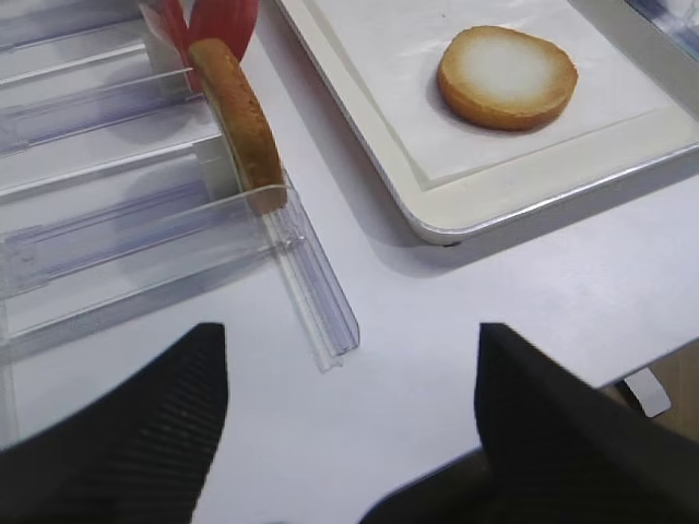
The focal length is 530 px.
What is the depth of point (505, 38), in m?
0.406
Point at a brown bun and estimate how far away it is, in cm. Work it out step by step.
Location: (506, 79)
Endpoints: (442, 59), (568, 101)
Size in pixels = √((568 − 442)² + (101 − 59)²) = 133 px
True size ≈ 9.3 cm
Distance = focal length × true size / size in pixels = 530 × 9.3 / 133 = 37.1 cm
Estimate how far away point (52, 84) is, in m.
0.395
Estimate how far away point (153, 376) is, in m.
0.091
